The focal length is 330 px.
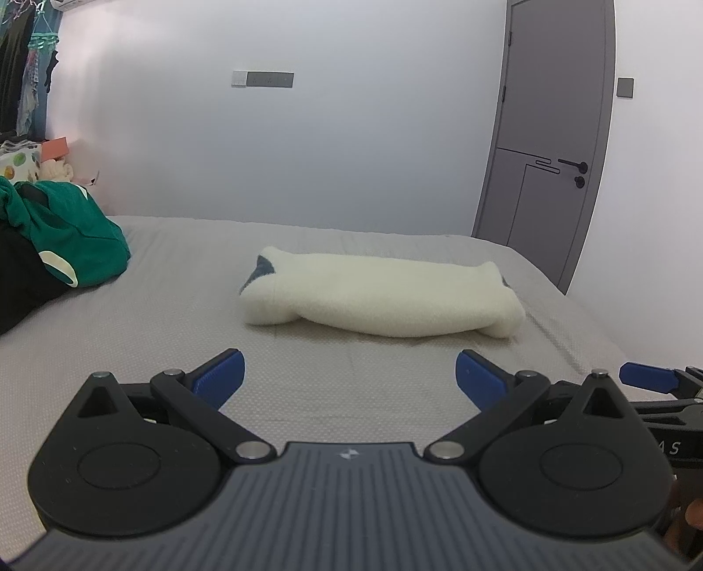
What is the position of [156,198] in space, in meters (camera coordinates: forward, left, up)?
(1.582, 1.105, 0.455)

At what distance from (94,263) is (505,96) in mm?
2228

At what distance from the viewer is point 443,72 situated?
1637mm

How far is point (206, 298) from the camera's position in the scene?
60.4 centimetres

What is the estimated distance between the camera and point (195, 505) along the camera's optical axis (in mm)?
42

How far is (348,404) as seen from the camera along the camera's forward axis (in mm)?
428

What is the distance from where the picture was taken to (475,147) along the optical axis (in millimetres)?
1867

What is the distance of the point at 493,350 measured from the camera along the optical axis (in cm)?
58.3

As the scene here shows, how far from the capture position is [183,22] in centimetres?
120.8

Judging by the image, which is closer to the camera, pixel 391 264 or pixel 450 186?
pixel 391 264

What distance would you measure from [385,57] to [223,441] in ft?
6.493

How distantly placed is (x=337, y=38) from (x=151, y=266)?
155.5 cm

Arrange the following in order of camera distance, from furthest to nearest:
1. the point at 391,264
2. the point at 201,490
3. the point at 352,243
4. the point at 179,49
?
1. the point at 179,49
2. the point at 352,243
3. the point at 391,264
4. the point at 201,490

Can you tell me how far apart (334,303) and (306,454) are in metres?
0.498

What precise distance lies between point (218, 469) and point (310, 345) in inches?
19.25

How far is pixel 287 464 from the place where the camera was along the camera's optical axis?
0.186ft

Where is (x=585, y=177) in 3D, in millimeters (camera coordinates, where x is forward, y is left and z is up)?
(1172, -1067, 467)

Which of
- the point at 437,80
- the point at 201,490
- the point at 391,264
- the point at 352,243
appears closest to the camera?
the point at 201,490

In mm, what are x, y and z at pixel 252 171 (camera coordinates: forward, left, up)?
(1667, 541, 583)

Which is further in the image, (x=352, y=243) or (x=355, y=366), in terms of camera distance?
(x=352, y=243)

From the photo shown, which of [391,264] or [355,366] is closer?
[355,366]

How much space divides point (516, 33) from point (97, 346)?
2499 millimetres

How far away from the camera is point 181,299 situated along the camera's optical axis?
581 millimetres
